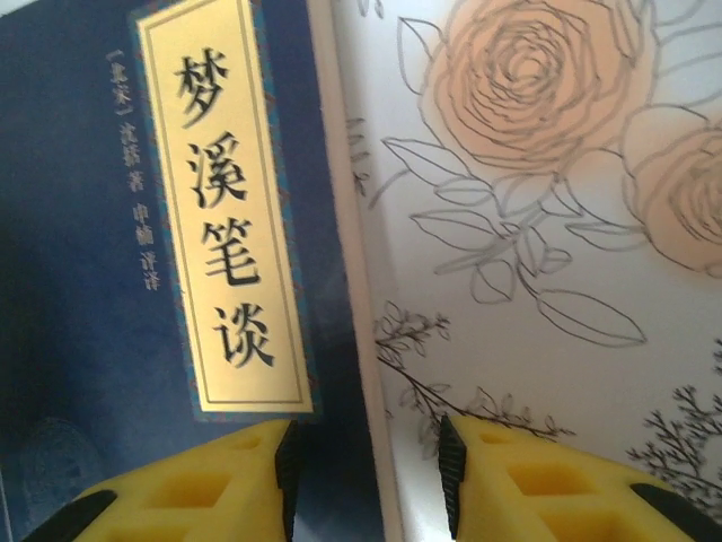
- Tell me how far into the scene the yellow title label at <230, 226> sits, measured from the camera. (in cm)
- ~9.7 centimeters
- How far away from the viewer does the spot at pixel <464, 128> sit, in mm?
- ~89 millimeters
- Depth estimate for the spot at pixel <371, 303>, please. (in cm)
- ~9.8 centimeters
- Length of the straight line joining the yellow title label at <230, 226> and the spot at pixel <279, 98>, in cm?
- ~2.9 centimeters
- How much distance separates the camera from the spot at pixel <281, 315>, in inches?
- ~3.7 inches
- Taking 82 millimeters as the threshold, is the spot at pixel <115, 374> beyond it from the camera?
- yes
